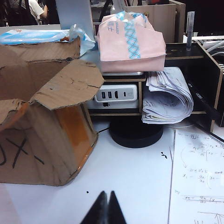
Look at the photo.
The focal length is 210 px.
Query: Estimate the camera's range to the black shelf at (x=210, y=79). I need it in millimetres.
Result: 358
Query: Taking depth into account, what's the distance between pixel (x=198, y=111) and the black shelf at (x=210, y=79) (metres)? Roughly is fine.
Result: 0.06
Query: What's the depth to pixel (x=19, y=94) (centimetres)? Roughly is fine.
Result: 35
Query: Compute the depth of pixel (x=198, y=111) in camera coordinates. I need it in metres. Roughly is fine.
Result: 0.36
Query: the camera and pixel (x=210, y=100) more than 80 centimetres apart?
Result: No.
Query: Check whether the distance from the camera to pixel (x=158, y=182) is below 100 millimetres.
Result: No.
